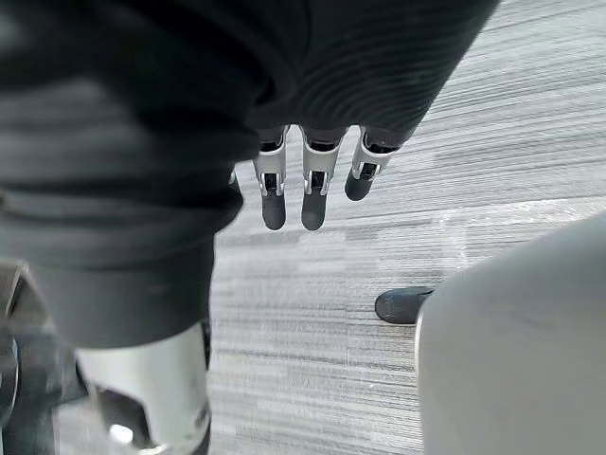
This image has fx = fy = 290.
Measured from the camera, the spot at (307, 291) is 0.579 meters away.
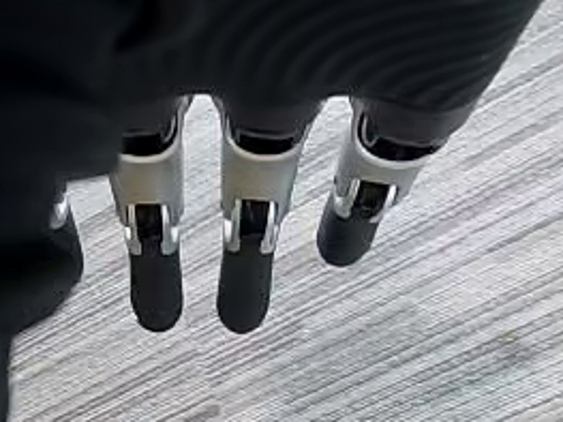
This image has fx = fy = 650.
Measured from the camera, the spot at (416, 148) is 0.137 meters away.
